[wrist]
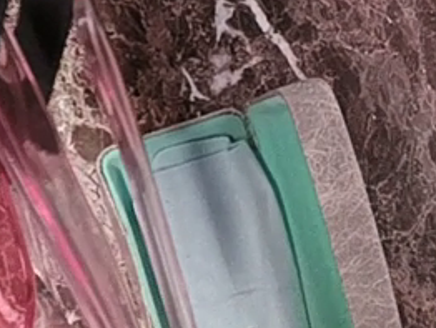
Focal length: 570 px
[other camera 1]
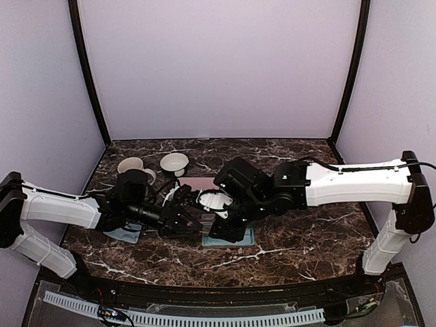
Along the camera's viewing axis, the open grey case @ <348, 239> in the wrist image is 178 mm out.
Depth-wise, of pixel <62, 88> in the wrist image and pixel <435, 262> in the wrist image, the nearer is pixel <62, 88> in the wrist image.
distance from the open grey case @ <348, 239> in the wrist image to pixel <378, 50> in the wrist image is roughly 132 mm
